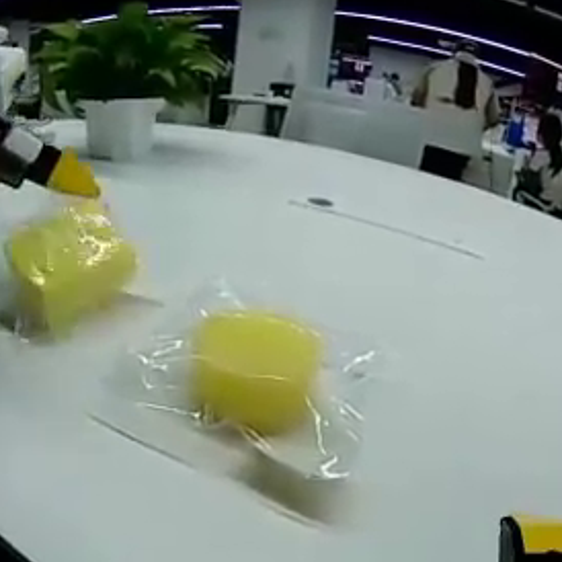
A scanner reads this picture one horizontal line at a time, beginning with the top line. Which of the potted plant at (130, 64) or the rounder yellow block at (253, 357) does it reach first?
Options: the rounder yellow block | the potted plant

the potted plant

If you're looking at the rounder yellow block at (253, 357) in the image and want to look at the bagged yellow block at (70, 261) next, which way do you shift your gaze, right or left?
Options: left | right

left

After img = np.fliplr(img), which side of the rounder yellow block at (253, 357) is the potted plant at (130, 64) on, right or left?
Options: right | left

right

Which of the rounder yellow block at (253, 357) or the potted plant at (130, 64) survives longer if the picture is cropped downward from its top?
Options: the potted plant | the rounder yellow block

the rounder yellow block

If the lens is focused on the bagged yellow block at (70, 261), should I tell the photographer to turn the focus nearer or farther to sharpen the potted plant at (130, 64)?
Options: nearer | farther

farther

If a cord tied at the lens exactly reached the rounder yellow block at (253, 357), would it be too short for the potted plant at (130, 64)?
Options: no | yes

yes

